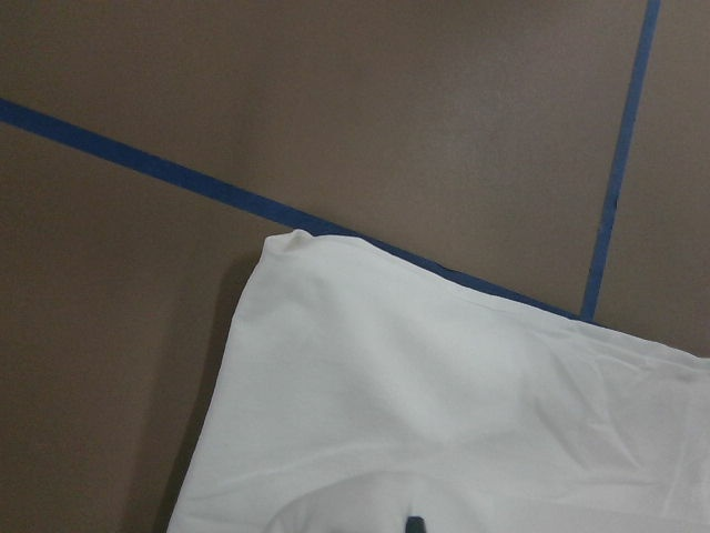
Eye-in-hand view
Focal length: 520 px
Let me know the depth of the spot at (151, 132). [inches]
about 10 in
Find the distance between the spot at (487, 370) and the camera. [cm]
about 28 cm
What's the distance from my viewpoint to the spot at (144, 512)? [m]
about 0.23 m
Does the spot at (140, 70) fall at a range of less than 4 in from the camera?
no
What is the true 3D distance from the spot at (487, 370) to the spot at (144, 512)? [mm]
about 181 mm
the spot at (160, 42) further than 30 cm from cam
no
